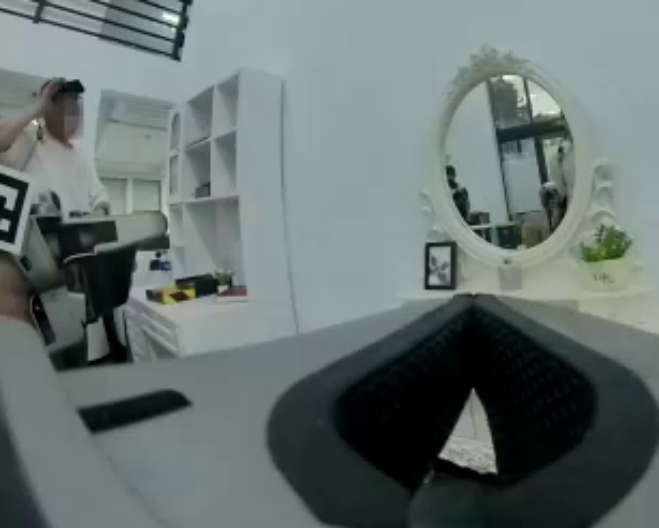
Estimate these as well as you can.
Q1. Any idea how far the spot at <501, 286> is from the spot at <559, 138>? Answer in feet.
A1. 1.6

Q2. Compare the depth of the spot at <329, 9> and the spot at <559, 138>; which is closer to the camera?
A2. spot at <559, 138>

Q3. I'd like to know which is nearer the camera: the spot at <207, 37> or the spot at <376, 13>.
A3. spot at <376, 13>

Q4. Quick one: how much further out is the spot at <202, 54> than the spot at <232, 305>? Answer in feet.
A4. 3.3

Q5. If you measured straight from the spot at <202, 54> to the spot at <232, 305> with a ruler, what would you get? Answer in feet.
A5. 7.8

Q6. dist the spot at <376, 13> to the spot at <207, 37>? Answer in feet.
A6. 7.3

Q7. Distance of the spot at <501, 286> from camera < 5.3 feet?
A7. yes

